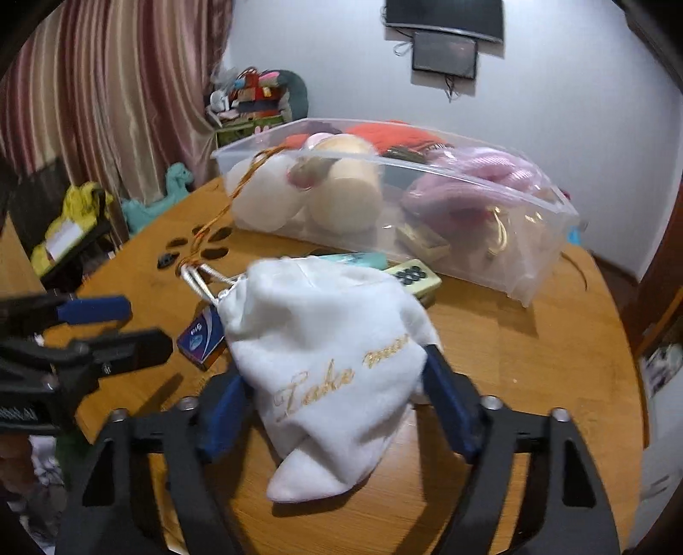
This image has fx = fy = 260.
### At which pixel can you see the white drawstring pouch, and how far away, in centimeters? If it isn't there, say 'n/a'.
(325, 342), 8.9 centimetres

### Compared with the spot at (468, 203), is the spot at (222, 267) farther from the camera?
Yep

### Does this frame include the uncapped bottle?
Nope

### As seen in the photo, which lies farther from the camera: the spot at (385, 457) or the pale green remote? If it isn't there, say 'n/a'.
The pale green remote

